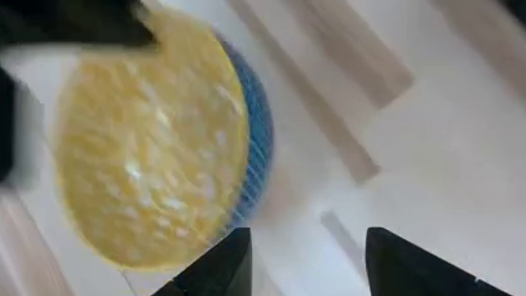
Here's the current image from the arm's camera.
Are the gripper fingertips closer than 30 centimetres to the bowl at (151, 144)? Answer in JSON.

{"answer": true}

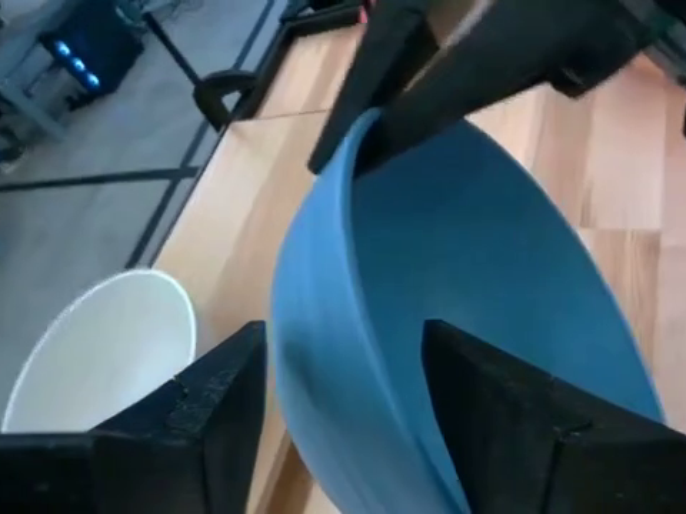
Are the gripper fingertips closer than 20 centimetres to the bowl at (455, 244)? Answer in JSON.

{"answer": true}

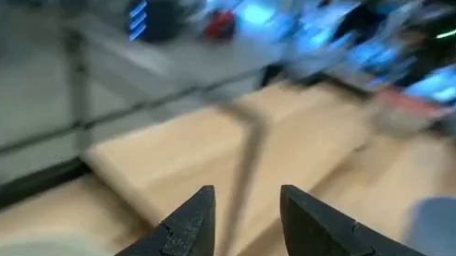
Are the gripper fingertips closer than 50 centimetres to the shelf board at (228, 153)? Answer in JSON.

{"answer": true}

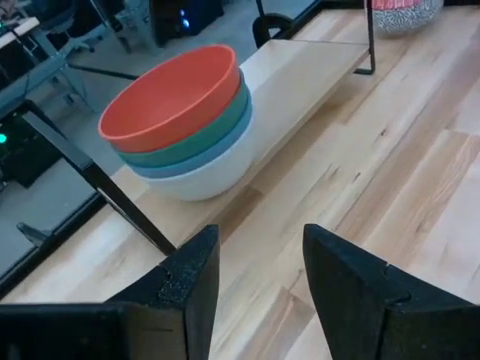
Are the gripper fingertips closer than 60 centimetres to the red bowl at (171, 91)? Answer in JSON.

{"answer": true}

